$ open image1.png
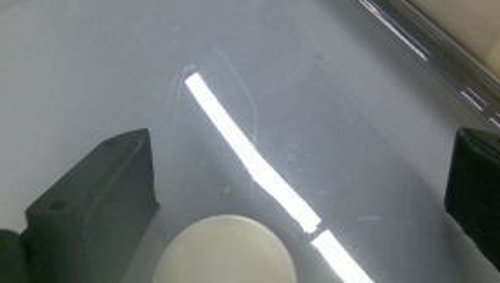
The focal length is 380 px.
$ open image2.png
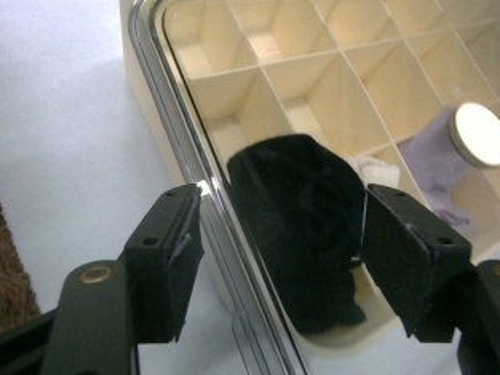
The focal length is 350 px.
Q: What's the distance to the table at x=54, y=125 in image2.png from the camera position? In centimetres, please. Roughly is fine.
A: 18 centimeters
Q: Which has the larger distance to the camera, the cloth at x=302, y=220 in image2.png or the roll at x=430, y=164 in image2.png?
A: The roll
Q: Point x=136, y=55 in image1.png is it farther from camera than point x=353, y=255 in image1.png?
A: Yes
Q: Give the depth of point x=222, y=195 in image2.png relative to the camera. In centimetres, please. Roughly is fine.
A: 12 centimeters
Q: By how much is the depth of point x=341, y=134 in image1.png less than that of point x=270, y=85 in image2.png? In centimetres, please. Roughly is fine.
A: 6 centimeters
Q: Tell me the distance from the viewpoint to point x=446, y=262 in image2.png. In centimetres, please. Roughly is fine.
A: 7 centimeters
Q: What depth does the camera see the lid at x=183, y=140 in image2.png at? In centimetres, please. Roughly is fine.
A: 12 centimeters
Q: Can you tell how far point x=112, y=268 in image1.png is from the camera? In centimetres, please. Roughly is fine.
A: 7 centimeters
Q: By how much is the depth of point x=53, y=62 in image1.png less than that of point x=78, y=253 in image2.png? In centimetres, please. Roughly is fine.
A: 3 centimeters
